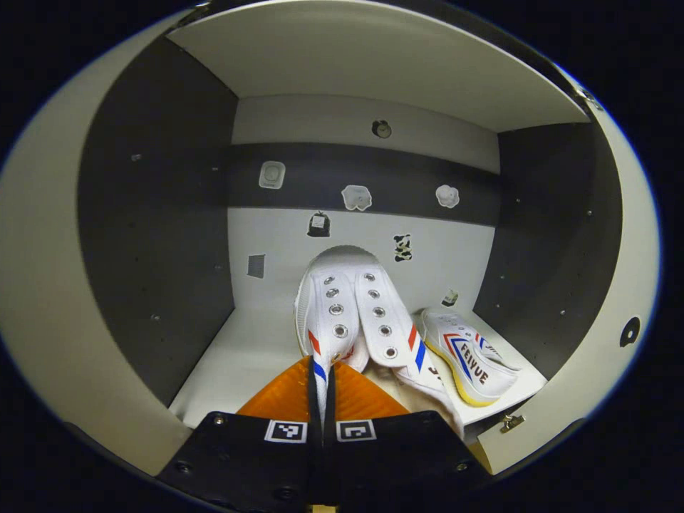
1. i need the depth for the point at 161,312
16.1 cm.
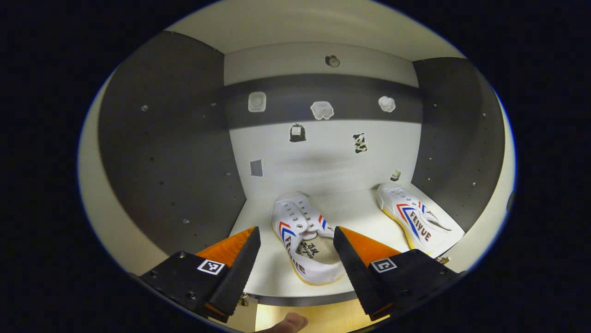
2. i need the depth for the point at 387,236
20.6 cm.
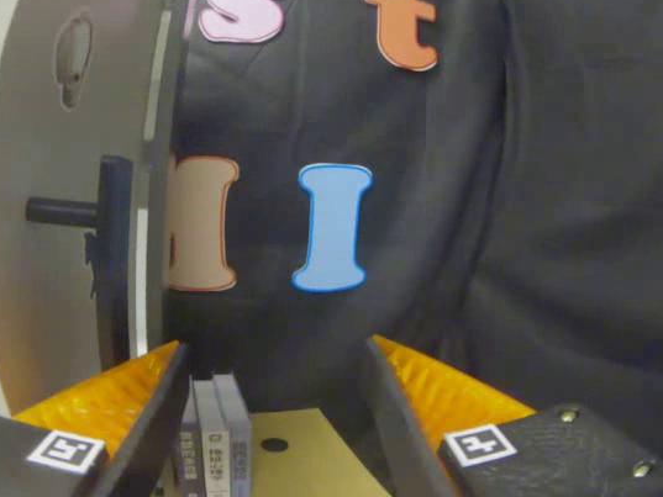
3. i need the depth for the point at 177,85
31.1 cm.
